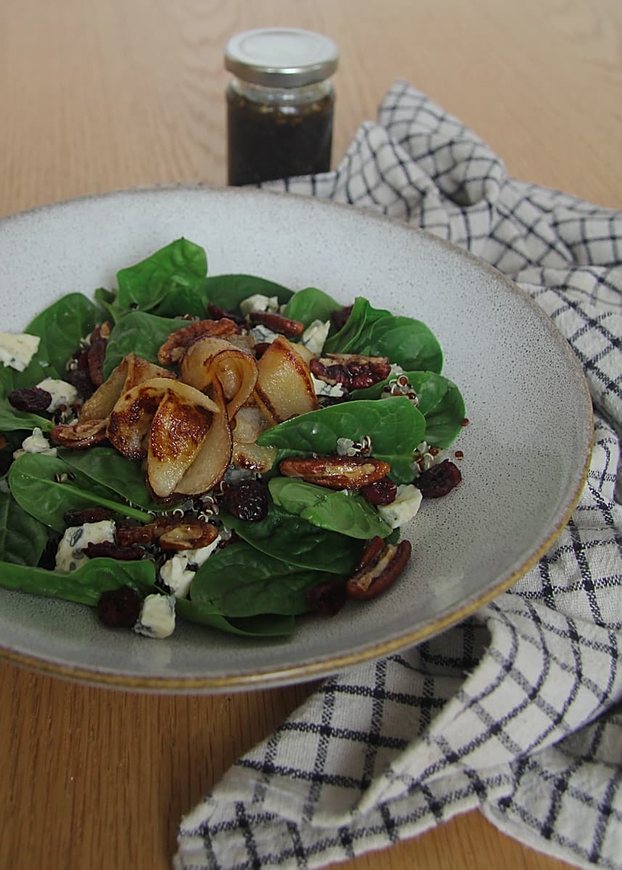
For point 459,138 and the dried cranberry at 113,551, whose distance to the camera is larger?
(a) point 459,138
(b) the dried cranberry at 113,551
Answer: (a) point 459,138
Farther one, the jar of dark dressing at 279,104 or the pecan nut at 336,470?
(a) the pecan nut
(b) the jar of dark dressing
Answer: (b) the jar of dark dressing
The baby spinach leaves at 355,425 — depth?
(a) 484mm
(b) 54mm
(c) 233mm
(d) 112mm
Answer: (a) 484mm
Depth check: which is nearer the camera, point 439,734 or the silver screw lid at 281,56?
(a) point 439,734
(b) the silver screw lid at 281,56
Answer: (a) point 439,734
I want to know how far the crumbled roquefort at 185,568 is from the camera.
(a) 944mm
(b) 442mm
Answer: (b) 442mm
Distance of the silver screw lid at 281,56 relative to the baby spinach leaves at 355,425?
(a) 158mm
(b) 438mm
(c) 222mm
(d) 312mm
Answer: (c) 222mm
